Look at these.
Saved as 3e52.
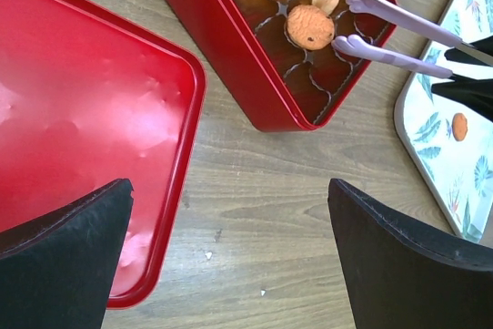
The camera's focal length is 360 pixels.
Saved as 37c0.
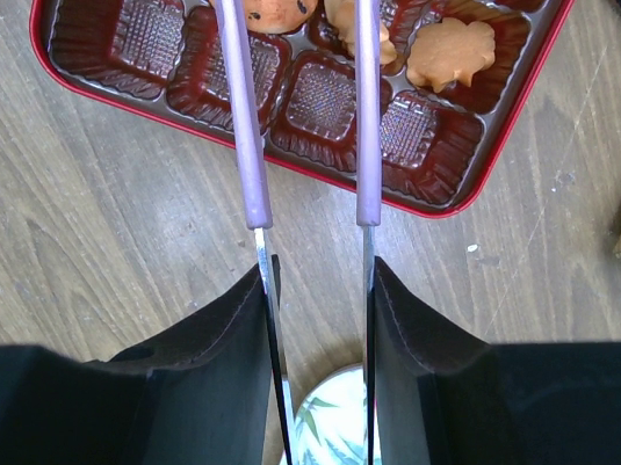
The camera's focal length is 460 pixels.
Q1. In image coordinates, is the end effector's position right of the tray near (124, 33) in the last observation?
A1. yep

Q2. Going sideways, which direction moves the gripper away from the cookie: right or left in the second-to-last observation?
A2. left

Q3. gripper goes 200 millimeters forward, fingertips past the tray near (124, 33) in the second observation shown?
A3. yep

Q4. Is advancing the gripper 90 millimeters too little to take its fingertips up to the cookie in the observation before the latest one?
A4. yep

